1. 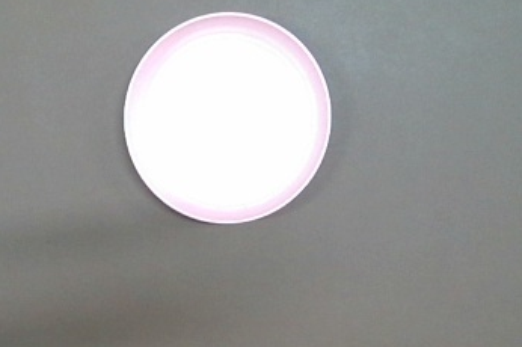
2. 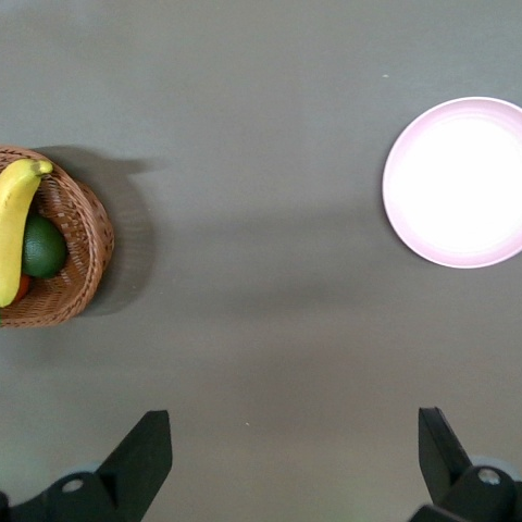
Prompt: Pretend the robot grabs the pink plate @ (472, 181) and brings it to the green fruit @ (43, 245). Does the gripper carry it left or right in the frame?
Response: Left.

